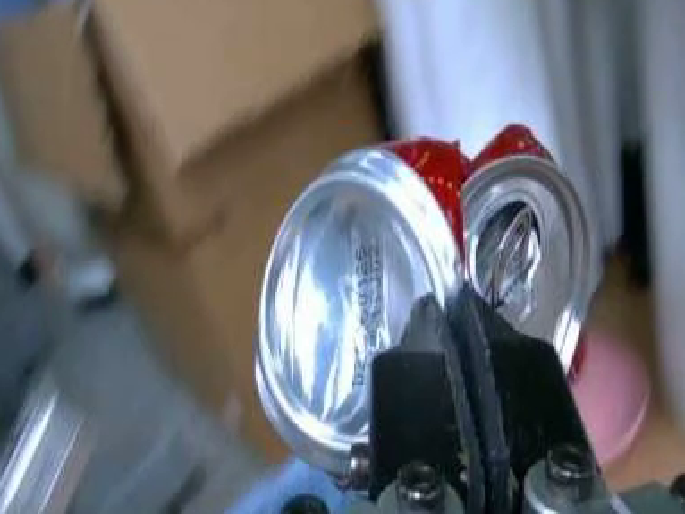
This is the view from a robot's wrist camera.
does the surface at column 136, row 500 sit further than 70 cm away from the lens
Yes
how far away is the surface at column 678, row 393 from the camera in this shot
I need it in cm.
68.2 cm
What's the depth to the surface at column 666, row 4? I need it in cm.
54.2 cm
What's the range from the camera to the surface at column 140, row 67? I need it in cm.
66.8 cm
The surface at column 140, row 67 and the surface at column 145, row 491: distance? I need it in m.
0.464 m
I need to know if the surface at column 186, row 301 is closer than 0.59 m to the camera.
No
